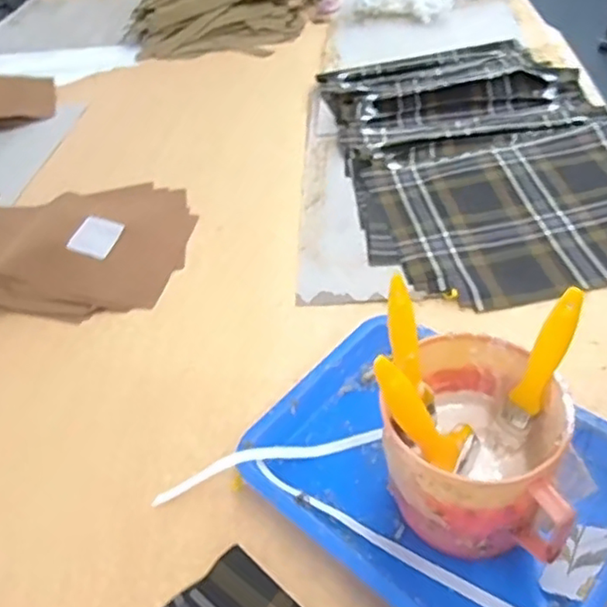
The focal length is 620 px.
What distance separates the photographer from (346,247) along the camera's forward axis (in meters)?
0.748

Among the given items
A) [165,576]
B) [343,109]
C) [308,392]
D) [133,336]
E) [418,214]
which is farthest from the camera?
[343,109]

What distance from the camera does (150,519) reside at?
1.706 feet

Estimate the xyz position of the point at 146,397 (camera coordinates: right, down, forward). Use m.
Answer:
(-0.154, 0.092, 0.610)

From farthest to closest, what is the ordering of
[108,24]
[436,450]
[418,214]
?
[108,24]
[418,214]
[436,450]

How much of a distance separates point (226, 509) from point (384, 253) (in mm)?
345

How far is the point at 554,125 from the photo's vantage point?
0.854 metres

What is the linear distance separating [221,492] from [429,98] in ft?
2.236

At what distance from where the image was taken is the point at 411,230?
0.744 meters

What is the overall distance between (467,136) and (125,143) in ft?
1.754

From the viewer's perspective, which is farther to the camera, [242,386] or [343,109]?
[343,109]

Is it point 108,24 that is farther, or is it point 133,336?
point 108,24

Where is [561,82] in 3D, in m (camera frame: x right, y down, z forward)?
(0.392, -0.336, 0.929)

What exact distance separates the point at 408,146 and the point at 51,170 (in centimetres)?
55.9

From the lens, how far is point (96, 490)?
0.540 metres

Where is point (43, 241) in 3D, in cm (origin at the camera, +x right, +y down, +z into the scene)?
(-32.2, -7.7, 76.1)

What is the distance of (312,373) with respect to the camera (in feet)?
1.878

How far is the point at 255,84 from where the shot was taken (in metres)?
1.100

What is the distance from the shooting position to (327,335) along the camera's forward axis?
0.644 metres

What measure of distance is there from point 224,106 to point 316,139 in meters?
0.209

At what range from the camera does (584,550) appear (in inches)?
17.60

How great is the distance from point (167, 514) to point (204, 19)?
3.419 ft

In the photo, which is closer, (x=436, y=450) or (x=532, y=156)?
(x=436, y=450)
